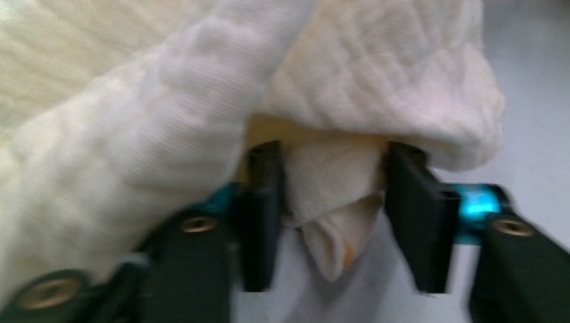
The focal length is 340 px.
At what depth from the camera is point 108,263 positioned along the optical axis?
7.6cm

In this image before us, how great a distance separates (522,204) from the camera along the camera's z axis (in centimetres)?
13.0

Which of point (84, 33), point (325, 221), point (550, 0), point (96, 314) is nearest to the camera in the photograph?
point (96, 314)

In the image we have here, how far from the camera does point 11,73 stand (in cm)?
10.5

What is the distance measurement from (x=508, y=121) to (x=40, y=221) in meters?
0.179

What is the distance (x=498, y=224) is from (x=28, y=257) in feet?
0.328

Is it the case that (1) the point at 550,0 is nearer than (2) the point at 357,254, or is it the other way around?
(2) the point at 357,254

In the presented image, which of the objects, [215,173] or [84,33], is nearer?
[215,173]

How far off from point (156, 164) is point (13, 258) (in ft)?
0.130

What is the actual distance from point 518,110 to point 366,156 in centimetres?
11.4

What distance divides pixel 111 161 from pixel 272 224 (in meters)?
0.037

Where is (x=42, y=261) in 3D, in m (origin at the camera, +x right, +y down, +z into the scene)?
(-0.052, 0.022, 0.075)

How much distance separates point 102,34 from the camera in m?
0.120

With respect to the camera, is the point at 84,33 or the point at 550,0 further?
the point at 550,0

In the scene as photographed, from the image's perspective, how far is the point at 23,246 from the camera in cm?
7.4

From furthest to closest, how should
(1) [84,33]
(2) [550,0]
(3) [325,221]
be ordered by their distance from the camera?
(2) [550,0] → (1) [84,33] → (3) [325,221]

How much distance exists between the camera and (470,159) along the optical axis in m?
0.096

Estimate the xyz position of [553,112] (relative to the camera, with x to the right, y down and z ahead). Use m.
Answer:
(0.135, -0.025, 0.161)

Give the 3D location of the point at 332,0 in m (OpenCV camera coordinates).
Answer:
(0.012, -0.039, 0.080)

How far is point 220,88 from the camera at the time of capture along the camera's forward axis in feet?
0.220

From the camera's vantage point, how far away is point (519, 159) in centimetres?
14.2

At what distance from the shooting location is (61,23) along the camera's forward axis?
0.118 metres

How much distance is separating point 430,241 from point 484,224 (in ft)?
0.038
